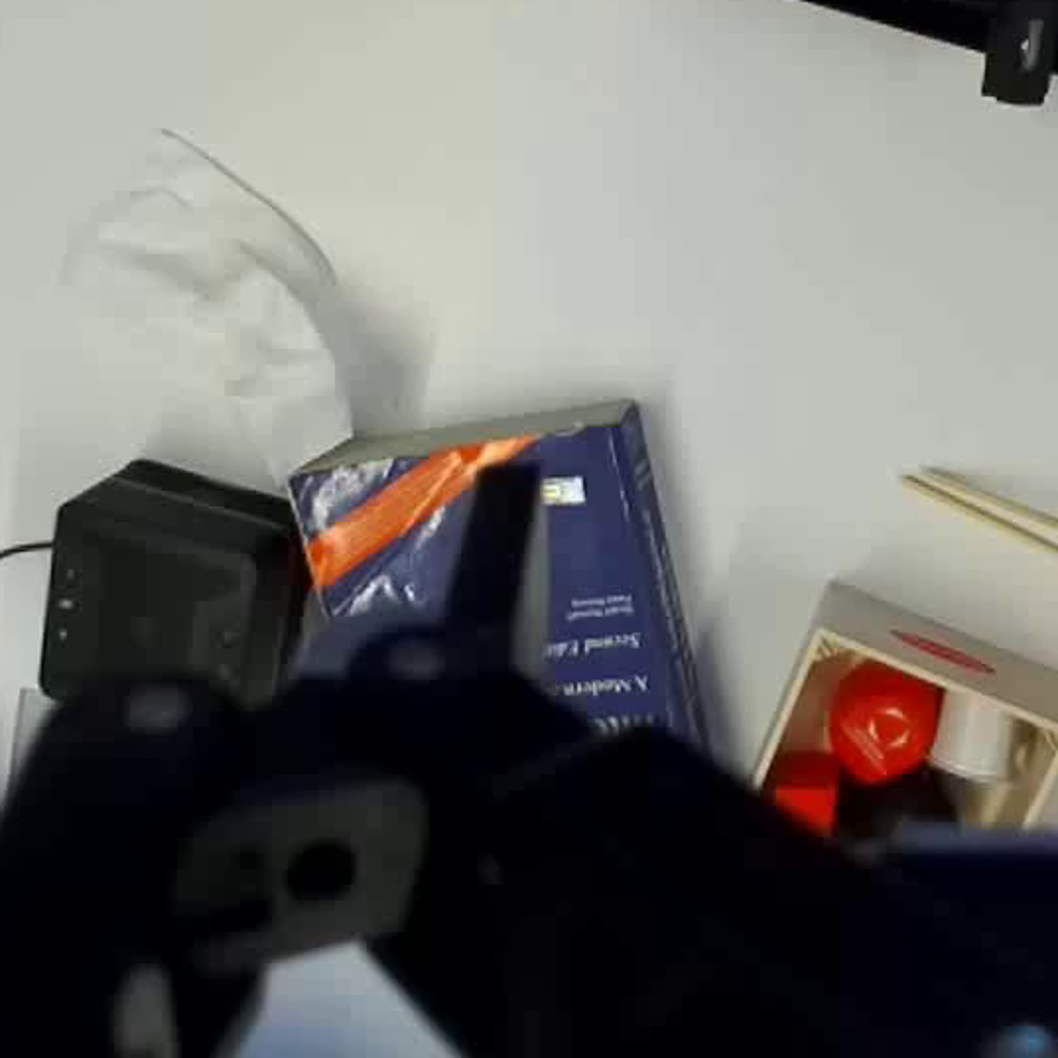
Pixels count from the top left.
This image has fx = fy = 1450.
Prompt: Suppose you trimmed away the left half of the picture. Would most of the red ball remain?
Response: yes

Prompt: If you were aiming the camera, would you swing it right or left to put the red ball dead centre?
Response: right

